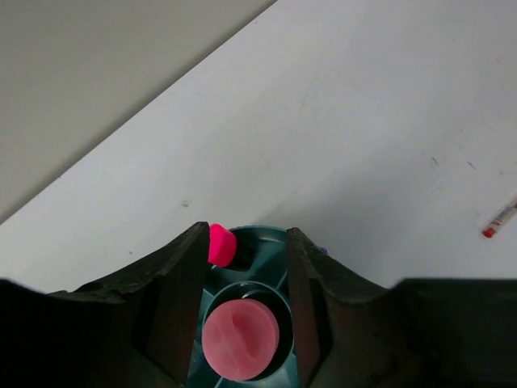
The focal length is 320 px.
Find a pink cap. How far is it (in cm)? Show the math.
Position in the image: (241, 333)
Edges: (202, 339), (278, 339)
Span in pixels = 278 - 202 = 76 px
Physical span ≈ 4.3 cm
Distance = focal length * physical span / span in pixels = 320 * 4.3 / 76 = 18.1 cm
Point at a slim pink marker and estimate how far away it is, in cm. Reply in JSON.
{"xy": [503, 217], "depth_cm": 31.0}
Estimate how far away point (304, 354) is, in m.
0.090
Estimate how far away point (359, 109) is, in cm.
36.9
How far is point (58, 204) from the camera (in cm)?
39.0
